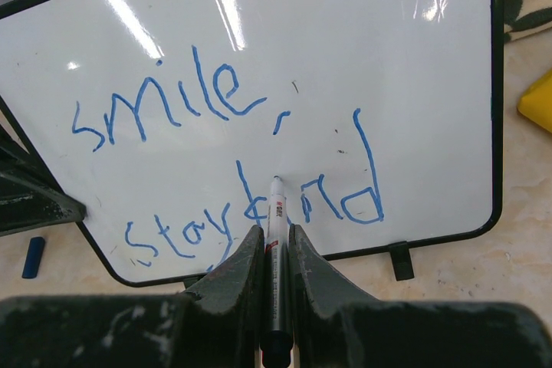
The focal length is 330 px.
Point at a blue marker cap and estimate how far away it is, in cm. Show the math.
Pixel: (36, 244)
Edges: (28, 278), (38, 236)
Apparent size = √((38 − 28)² + (278 − 236)²) = 43 px
True size ≈ 4.2 cm
Distance from the camera = focal length × true size ÷ apparent size = 330 × 4.2 ÷ 43 = 32.2 cm
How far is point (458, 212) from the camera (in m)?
0.22
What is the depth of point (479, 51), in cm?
17.1
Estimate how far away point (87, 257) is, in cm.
33.1
